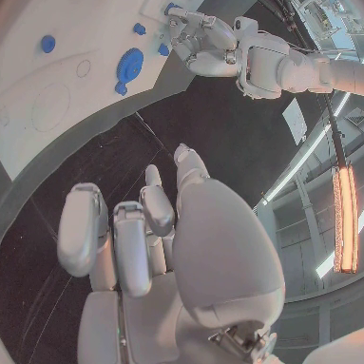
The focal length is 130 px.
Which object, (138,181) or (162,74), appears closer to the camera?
(162,74)

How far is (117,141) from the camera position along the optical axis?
787 millimetres

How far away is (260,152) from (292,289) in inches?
92.11

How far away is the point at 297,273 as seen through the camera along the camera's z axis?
1609 millimetres

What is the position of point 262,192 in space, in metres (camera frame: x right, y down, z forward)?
(0.794, 0.072, 1.106)

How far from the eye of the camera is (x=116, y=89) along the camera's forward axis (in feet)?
0.736

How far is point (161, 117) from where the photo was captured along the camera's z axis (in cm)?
98.1

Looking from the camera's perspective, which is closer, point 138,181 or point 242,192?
point 138,181

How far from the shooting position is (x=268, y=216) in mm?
2235

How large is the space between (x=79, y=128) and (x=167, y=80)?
1.146 feet

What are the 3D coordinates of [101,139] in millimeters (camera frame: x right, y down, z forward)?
(-498, -220, 703)

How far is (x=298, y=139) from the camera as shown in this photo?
889 millimetres

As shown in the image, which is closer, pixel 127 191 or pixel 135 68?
pixel 135 68

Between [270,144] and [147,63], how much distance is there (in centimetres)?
111.1

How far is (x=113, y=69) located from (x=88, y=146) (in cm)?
61.9

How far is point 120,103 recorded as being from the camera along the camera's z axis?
288mm

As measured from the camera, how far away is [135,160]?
880mm
